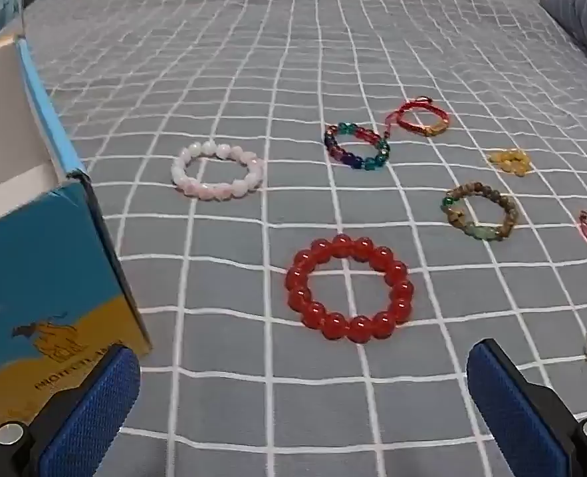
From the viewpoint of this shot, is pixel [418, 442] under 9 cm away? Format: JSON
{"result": false}
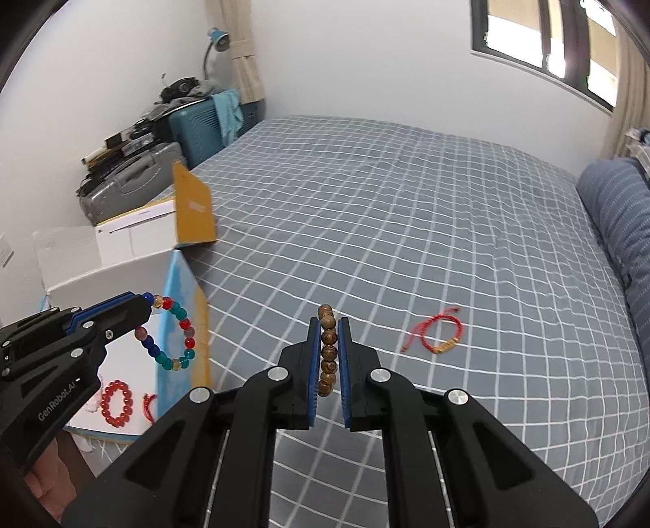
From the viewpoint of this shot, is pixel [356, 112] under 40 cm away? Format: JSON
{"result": false}
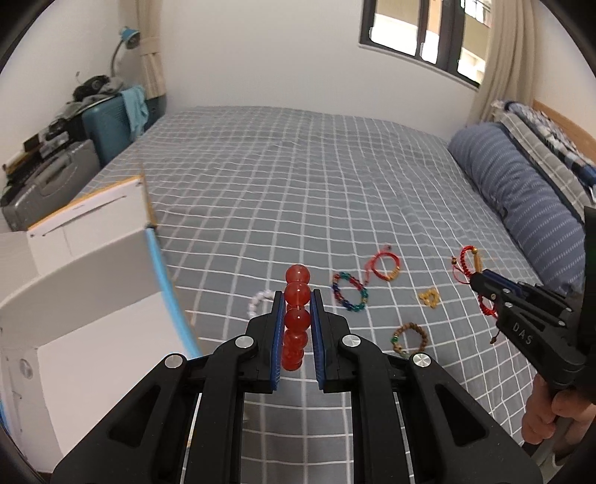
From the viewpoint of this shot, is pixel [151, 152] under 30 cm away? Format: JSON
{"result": false}
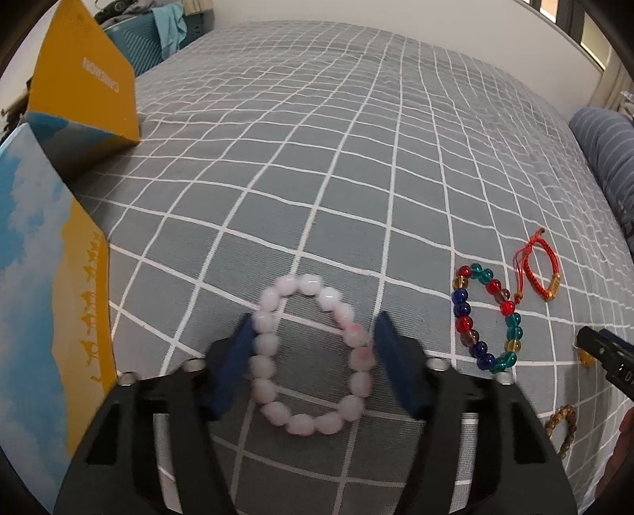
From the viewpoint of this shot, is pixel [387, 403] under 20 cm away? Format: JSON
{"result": true}
